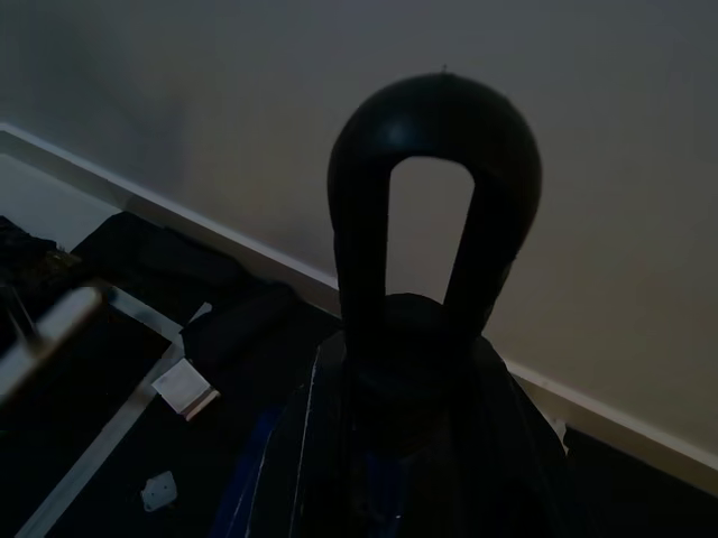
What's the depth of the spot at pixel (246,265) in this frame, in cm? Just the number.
80.7
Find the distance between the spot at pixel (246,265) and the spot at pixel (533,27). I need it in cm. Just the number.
60.7
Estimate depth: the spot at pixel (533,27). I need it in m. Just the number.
0.326
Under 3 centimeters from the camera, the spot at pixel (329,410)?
No.
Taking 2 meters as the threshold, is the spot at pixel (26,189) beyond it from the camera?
No.
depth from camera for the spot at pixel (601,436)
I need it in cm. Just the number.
68.6
